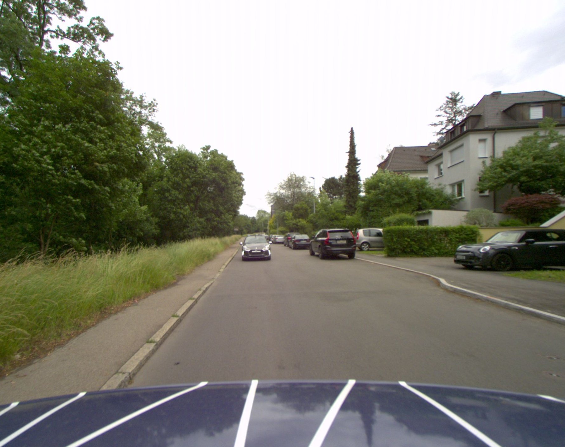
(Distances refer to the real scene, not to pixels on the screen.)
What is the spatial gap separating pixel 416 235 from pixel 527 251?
5.81 m

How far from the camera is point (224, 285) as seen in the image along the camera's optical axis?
30.6 feet

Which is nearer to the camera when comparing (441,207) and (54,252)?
(54,252)

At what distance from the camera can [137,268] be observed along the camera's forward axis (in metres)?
7.45

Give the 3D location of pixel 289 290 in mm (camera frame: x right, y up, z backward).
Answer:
(136, -1932, -8213)

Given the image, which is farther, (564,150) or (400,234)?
(564,150)

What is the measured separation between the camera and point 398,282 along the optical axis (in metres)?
9.40

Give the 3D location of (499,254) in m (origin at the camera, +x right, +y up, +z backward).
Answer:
(7.02, -1.04, -10.14)

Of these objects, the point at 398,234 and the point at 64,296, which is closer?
the point at 64,296

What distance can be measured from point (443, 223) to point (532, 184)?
18.1ft

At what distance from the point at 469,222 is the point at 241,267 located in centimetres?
1507

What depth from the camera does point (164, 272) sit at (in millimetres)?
7996

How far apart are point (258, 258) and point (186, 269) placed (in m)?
5.93

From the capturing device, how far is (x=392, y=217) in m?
19.6

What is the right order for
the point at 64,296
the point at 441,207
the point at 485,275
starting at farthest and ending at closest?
1. the point at 441,207
2. the point at 485,275
3. the point at 64,296

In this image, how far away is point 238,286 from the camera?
29.3 ft

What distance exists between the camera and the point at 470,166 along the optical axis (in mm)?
23650

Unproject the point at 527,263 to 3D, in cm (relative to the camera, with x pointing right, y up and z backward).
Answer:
(788, -133, -1016)

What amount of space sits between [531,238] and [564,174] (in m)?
11.5

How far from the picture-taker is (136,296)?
21.8 ft

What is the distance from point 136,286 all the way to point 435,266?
11.9 m

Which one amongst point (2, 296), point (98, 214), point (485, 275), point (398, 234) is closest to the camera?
point (2, 296)

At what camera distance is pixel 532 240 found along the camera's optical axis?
11.4 meters
